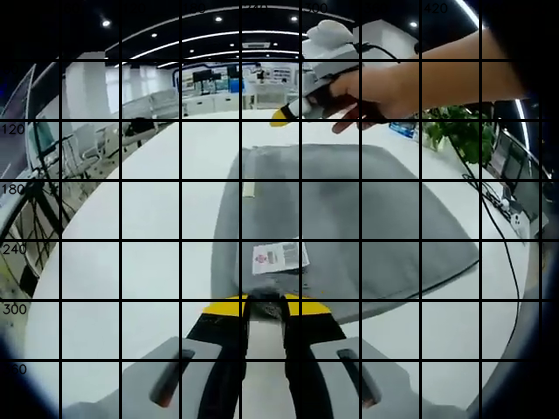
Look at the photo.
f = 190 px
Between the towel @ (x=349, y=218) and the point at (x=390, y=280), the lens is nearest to the point at (x=390, y=280).
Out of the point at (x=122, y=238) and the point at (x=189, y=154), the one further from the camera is the point at (x=189, y=154).
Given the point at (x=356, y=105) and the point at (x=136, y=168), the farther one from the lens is the point at (x=136, y=168).
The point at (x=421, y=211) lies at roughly 23cm from the camera.
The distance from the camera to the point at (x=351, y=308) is 13cm.
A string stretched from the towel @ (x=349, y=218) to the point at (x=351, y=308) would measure 12cm.
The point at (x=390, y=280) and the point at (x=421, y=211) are 17cm apart.
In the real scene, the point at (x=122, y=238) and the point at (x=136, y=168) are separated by 24cm, point to point.
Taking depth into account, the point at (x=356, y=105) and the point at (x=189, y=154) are 34cm apart.
